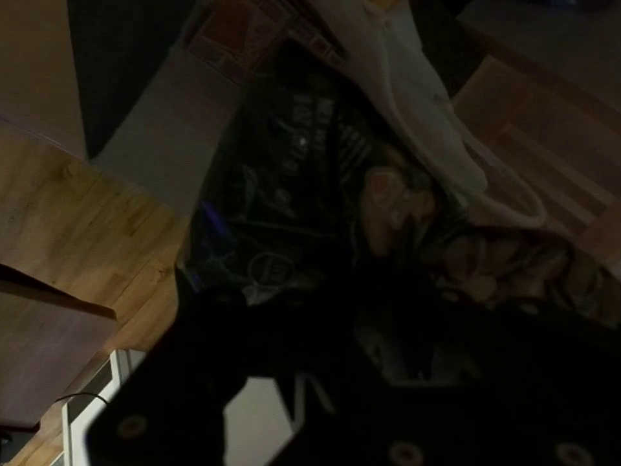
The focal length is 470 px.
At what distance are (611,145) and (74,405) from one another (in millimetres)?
2079

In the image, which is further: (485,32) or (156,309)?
(156,309)

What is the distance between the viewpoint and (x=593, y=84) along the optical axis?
93.7 cm

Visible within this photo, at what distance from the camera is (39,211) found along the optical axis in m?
1.347

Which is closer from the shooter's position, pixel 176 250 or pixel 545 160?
pixel 545 160

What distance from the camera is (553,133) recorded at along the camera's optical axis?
3.189 ft

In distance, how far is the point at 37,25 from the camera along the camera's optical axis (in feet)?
1.222

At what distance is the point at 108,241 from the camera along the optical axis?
150.3 cm

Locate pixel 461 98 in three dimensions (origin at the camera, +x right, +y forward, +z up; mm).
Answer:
(354, 1132, 316)

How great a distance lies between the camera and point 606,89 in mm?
921

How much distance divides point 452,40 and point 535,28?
20.5cm

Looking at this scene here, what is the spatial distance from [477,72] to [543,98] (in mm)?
177

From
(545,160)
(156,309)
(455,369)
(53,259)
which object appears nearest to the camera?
(455,369)

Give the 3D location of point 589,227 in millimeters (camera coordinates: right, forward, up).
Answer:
(509, 890, 10)

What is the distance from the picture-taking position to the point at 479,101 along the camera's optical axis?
3.598 feet

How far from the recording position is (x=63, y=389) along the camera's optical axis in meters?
0.627

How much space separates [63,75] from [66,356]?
361 mm

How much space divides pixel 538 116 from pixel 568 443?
3.461 feet

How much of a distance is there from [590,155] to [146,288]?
1.412m

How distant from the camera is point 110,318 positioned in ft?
1.909

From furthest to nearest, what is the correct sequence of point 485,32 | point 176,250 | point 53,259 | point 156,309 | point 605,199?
1. point 156,309
2. point 176,250
3. point 53,259
4. point 485,32
5. point 605,199

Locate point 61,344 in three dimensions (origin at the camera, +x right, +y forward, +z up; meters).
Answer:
(-0.308, 0.574, -0.138)

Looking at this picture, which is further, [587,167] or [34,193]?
[34,193]
